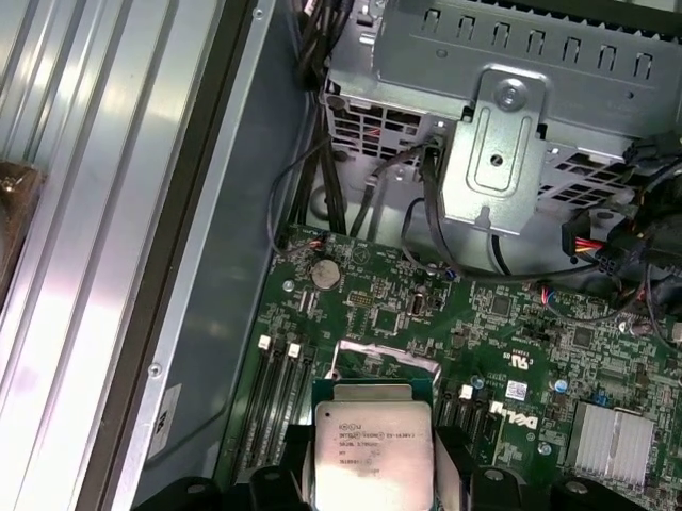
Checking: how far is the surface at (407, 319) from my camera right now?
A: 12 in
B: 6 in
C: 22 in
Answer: A
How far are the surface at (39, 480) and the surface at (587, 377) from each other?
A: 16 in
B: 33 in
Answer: A
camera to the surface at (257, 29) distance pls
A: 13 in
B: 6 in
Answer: B
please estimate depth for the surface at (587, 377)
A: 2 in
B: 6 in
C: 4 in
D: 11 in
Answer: D
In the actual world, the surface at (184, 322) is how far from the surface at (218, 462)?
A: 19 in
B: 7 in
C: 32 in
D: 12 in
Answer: B
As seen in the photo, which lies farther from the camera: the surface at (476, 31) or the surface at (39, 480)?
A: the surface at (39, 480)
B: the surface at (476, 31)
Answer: A
